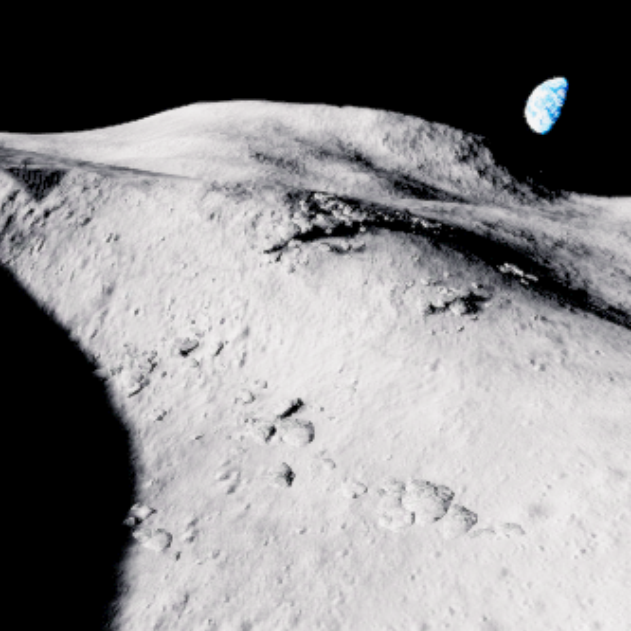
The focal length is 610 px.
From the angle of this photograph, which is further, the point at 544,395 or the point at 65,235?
the point at 65,235

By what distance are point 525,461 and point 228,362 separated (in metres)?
19.0

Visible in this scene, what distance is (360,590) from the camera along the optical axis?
739 inches

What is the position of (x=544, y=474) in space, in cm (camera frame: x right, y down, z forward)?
(873, 609, 2179)

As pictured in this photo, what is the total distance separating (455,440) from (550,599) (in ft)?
35.3

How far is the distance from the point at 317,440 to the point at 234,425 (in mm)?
4911

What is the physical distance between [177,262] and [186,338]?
7.65 m

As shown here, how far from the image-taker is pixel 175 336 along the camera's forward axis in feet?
127

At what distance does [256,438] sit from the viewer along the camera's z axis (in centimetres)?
3003

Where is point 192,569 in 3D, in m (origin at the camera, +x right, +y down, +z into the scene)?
(-4.29, 9.15, 22.24)

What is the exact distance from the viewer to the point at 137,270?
4345 centimetres

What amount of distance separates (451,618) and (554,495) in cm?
650

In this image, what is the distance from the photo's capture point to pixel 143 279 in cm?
4273

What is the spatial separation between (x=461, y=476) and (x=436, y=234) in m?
31.3

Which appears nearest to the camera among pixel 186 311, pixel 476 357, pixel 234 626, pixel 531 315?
pixel 234 626

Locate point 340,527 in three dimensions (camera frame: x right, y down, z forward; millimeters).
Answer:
(996, 8017, 22563)

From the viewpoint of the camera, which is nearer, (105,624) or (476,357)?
(105,624)

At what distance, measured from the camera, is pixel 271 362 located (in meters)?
35.6

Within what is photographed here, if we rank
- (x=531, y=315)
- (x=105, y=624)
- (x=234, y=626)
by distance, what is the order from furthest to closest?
(x=531, y=315) → (x=105, y=624) → (x=234, y=626)

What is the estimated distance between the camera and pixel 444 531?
20.3m

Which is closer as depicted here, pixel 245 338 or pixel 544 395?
pixel 544 395

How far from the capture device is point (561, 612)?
49.0ft

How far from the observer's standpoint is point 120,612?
20.4 meters
